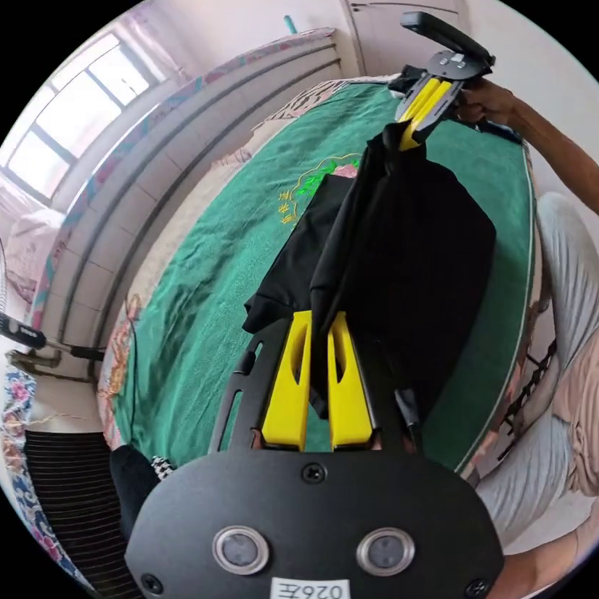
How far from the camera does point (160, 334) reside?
0.536 metres

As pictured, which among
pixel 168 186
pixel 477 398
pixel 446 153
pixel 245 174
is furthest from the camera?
pixel 168 186

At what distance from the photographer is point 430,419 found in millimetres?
259

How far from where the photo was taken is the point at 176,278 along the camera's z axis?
0.576 m

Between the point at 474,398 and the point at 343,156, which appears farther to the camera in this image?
the point at 343,156

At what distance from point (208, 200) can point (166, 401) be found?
717 millimetres

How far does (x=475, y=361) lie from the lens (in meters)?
0.262

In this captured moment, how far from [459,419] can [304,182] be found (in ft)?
2.208

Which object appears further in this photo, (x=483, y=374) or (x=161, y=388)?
(x=161, y=388)

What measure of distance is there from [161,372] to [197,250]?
38.1cm

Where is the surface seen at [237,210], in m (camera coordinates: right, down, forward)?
(-0.195, -0.273, 0.588)

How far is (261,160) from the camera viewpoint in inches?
25.68

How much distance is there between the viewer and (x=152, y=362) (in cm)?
52.4

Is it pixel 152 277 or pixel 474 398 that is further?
pixel 152 277

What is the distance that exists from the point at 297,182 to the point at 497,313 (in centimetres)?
60.0

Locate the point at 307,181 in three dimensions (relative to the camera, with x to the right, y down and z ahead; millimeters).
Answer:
(17, -344, 541)

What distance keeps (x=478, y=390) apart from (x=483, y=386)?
0.49 inches

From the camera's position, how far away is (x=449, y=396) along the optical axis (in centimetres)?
26.1

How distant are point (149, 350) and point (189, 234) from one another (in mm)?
400

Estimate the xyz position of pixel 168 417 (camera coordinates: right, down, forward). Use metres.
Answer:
(-0.390, 0.327, 0.460)

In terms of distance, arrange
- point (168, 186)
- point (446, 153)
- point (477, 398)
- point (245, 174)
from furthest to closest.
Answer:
point (168, 186), point (245, 174), point (446, 153), point (477, 398)

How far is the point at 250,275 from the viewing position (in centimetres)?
49.3

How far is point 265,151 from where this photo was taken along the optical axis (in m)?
0.673
